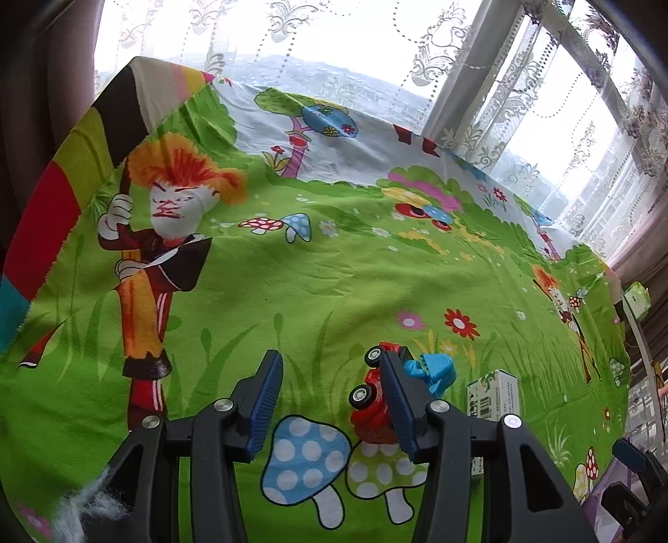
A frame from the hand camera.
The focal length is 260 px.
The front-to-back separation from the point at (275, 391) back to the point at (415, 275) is 13 centimeters.
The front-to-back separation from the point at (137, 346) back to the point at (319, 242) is 12 centimeters.
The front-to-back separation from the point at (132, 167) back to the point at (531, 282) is 19 centimeters.
